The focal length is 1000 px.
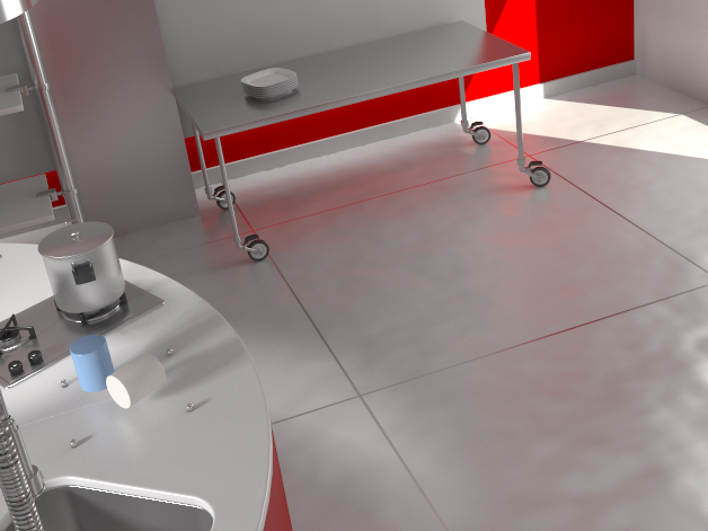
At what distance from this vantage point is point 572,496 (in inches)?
119

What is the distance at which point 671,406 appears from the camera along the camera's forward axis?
333cm

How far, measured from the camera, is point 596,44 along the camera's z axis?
5.89m

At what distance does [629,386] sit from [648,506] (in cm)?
57

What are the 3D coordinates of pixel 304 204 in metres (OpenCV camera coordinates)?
(-0.25, -0.31, 5.03)

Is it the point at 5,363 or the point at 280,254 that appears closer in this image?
the point at 5,363

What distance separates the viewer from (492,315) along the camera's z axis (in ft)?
12.9

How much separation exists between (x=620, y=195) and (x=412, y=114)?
144 centimetres

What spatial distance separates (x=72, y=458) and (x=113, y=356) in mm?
361

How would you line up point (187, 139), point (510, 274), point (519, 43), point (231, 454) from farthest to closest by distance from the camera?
point (519, 43), point (187, 139), point (510, 274), point (231, 454)

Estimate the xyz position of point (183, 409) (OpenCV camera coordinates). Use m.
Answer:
(-0.36, 0.31, 2.13)

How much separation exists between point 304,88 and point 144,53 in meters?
0.80

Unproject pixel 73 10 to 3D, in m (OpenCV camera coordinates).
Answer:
(-1.27, -1.16, 4.43)

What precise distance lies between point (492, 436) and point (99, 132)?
248 centimetres

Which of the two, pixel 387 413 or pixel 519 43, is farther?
pixel 519 43

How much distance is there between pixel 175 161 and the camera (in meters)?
4.91

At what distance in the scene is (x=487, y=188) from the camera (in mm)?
4922

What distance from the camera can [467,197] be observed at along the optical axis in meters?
4.86

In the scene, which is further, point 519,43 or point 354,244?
point 519,43

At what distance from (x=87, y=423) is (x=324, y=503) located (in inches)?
46.1

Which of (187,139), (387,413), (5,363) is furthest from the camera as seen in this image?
(187,139)

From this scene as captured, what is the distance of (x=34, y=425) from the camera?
2.15m

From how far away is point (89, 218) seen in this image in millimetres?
4878
